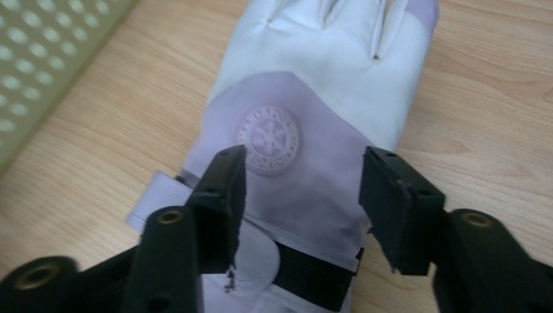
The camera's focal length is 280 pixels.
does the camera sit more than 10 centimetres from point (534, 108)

Yep.

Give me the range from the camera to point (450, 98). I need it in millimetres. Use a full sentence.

Point (450, 98) has a depth from the camera of 193 millimetres.

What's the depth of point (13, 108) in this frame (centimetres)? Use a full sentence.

Along the camera's viewing axis, point (13, 108) is 21.1 centimetres out.

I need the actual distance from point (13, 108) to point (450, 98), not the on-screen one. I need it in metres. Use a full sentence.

The vector from point (13, 108) to point (450, 98) has a length of 0.316 metres.

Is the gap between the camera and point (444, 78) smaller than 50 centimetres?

Yep.

